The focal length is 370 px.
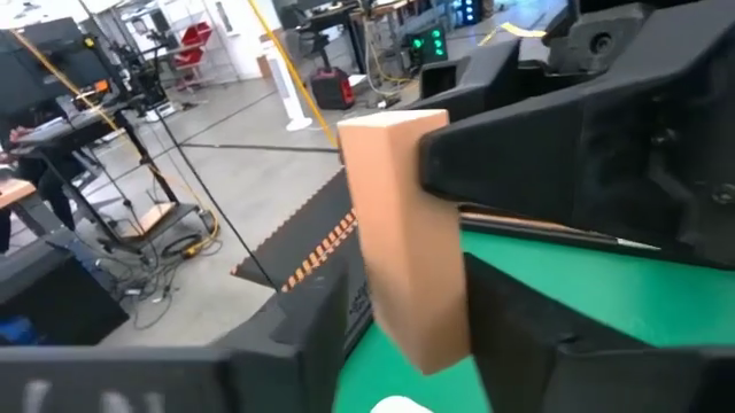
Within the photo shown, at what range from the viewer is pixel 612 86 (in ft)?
0.254

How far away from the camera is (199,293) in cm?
216.9

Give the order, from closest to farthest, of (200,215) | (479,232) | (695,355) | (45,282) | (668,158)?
(695,355) < (668,158) < (479,232) < (45,282) < (200,215)

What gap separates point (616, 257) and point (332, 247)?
1.736 metres

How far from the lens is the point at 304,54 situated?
16.419ft

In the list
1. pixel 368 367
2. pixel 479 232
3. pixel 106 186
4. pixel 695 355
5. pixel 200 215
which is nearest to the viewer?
pixel 695 355

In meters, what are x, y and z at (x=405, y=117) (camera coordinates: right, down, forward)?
(0.008, -0.021, 0.084)

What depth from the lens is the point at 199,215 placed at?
284.3 centimetres

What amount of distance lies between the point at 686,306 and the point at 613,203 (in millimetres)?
470

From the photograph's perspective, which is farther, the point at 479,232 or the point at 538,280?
the point at 479,232

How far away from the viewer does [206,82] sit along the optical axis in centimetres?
616.8

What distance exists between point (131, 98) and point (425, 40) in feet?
10.980

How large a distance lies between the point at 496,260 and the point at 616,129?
1.678ft

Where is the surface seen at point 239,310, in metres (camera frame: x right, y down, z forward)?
(-0.687, 0.528, 1.944)

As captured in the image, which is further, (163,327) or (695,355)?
(163,327)

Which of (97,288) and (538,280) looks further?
(97,288)

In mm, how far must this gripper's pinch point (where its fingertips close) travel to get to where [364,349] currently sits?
423

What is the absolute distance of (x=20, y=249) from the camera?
185.4cm

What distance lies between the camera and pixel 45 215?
1.959 m

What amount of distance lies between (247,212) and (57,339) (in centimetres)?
131.9

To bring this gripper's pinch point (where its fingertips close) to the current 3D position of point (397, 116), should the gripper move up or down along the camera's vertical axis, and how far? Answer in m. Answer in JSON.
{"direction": "up", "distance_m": 0.041}

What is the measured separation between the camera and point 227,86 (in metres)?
6.331

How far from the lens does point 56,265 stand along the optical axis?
183.1 centimetres

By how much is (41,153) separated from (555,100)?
2.628m

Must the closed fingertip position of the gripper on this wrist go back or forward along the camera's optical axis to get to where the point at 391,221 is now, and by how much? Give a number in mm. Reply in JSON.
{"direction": "back", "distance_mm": 20}

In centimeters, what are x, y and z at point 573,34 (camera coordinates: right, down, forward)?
(7.8, -6.7, 14.1)

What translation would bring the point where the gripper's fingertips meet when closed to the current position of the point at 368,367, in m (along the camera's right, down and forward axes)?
(-0.013, 0.183, 0.363)
